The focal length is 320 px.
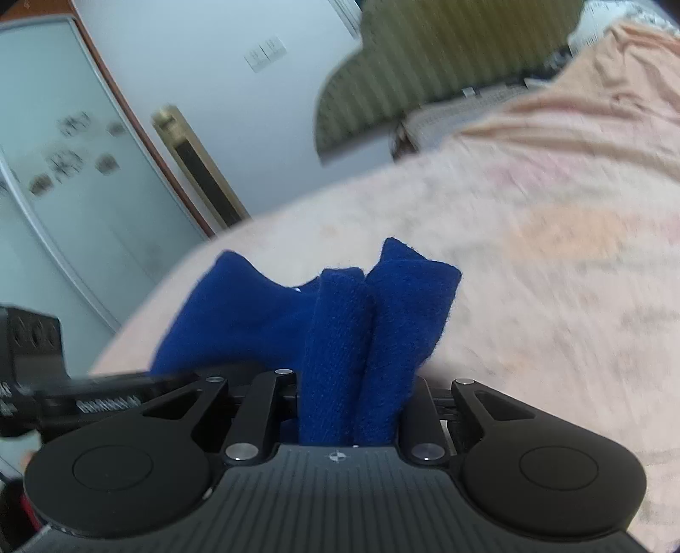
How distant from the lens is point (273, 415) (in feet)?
0.242

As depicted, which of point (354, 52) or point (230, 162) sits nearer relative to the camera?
point (354, 52)

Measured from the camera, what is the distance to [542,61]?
87.5cm

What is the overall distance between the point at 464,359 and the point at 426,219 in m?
0.195

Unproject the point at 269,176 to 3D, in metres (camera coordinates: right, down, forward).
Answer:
(-0.313, -0.502, 1.397)

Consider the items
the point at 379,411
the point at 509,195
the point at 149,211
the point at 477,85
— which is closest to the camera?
the point at 379,411

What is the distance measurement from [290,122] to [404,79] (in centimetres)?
51.9

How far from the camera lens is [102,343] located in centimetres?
89.3

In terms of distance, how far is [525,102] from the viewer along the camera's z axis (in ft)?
1.274

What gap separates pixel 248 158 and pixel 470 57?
1.078 meters

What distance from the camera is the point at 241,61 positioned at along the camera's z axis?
109.0cm

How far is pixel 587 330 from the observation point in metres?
0.133

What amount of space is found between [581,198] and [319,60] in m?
1.246

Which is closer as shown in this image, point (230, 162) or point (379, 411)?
point (379, 411)

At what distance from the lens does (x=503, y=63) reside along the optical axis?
929 mm

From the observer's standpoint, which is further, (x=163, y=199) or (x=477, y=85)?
(x=163, y=199)

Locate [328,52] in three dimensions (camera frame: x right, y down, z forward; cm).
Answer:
(-3.6, -95.4, 105.3)

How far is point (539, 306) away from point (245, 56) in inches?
57.07

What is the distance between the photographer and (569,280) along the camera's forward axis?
0.164 m

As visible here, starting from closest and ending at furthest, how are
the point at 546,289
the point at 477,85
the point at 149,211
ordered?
the point at 546,289
the point at 477,85
the point at 149,211

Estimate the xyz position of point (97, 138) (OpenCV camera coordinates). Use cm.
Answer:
(-108.8, -66.6, 102.4)

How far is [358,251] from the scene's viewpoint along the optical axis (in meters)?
0.349
